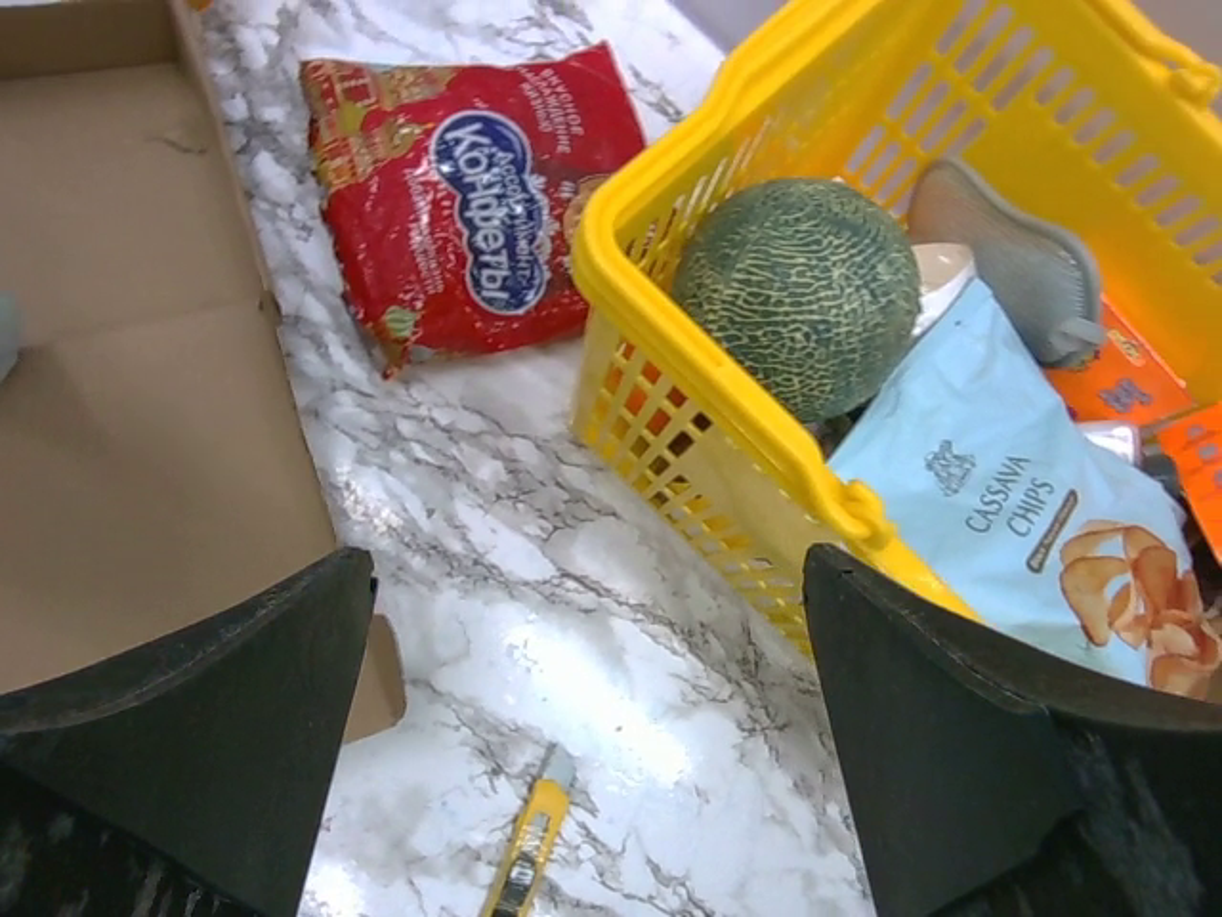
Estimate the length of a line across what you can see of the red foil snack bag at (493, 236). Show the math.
Actual size ≈ 18.0 cm
Edge pixels: (463, 67), (514, 347)
Size in pixels = √((514 - 463)² + (347 - 67)²) = 285 px
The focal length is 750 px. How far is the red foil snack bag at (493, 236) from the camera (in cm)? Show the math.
Distance from the camera = focal length × actual size / size in pixels = 750 × 18.0 / 285 = 47.4 cm
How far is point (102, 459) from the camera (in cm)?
39.4
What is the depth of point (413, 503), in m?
0.465
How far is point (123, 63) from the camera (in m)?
0.461
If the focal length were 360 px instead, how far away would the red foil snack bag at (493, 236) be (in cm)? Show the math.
Distance from the camera = focal length × actual size / size in pixels = 360 × 18.0 / 285 = 22.7 cm
